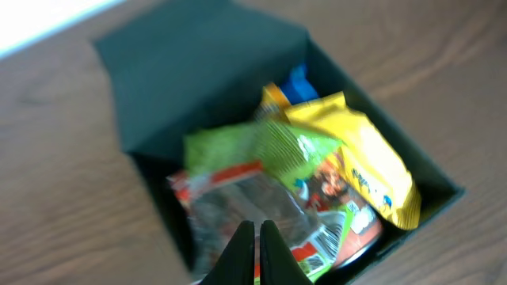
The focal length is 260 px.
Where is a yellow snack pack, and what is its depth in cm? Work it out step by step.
Location: (367, 161)
Edge pixels: (311, 101), (419, 214)
Apparent span = sqrt((419 - 311)**2 + (214 - 101)**2) = 156 px
Real span ~ 11.9 cm
Depth = focal length * real span / apparent span = 260 * 11.9 / 156 = 19.8 cm
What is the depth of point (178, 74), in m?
0.258
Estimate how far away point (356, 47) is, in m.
0.320
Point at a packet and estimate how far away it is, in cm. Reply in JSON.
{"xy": [230, 196], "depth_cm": 18.1}
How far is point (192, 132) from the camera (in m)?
0.252
